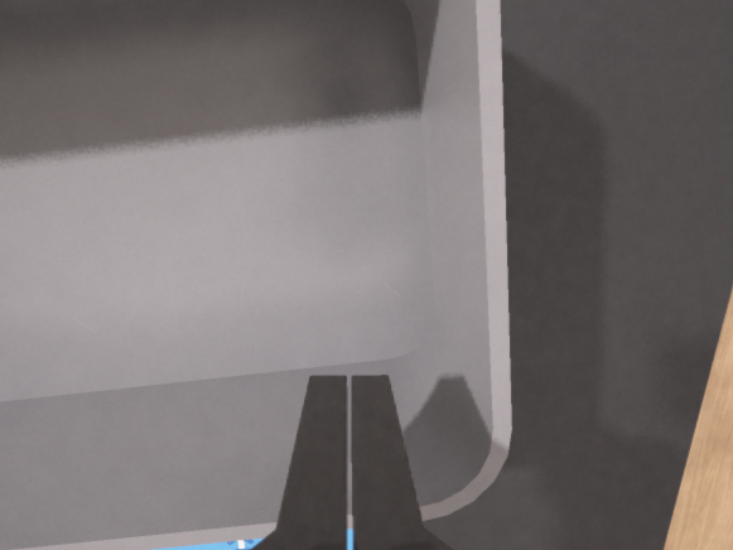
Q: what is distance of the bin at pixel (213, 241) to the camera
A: about 19.8 cm
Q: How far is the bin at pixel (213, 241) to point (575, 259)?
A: about 14.6 cm
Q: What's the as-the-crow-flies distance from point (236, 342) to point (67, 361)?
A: about 7.2 cm
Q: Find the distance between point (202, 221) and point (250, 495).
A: about 10.2 cm
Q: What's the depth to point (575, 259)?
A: about 21.0 cm
